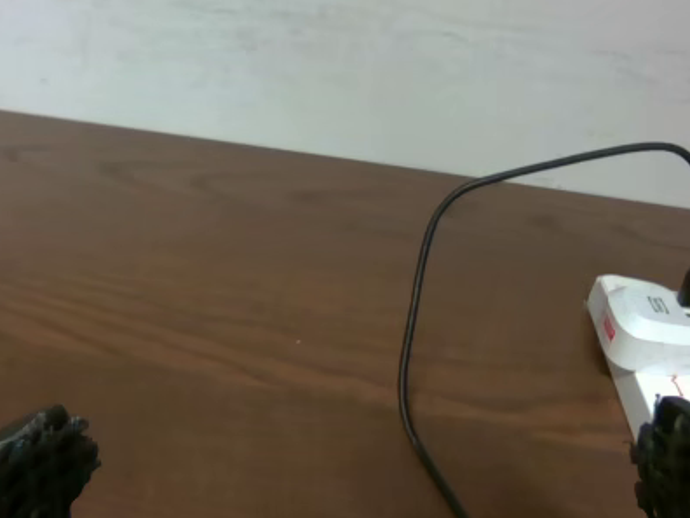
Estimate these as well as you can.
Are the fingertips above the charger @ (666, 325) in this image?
No.
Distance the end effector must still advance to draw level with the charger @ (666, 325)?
The charger @ (666, 325): 20.3 cm.
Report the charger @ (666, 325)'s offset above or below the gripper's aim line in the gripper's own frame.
Move 10.1 cm down.
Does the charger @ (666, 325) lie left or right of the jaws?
Pretty sure it's right.
